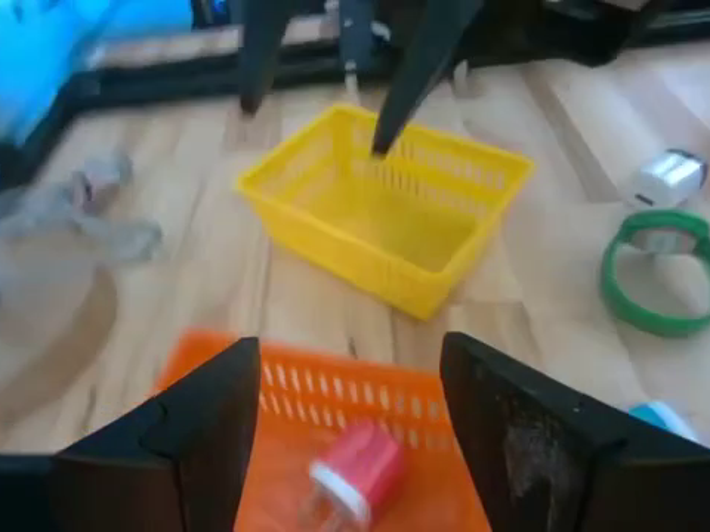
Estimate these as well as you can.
how far till the fingertips are even with the watch seen at 661,231
A) 0.162 meters B) 0.048 meters C) 0.027 meters D) 0.088 meters
A
Operator question: how far should I jog the arm left/right and up/down to center on the red-and-white plug-in charger block seen at 357,472?
A) right: 0.009 meters, down: 0.094 meters B) right: 0.009 meters, up: 0.094 meters
A
How do I get my jaws over to the orange bin seen at 324,390? Need all three directions.
A) left: 0.005 meters, up: 0.075 meters, forward: 0.096 meters B) left: 0.005 meters, down: 0.075 meters, forward: 0.096 meters
B
For alignment with the watch seen at 661,231, what lateral step should the arm take?
A) left: 0.185 meters B) right: 0.185 meters
B
